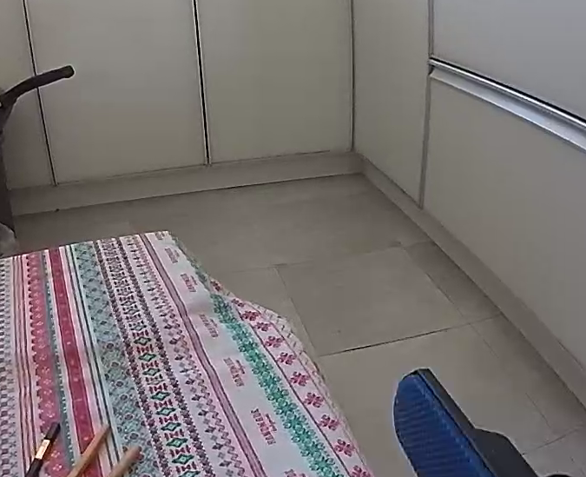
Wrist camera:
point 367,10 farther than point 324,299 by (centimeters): 19.0
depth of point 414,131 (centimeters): 113.8
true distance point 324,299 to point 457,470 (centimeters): 93.8
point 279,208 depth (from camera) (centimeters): 136.8
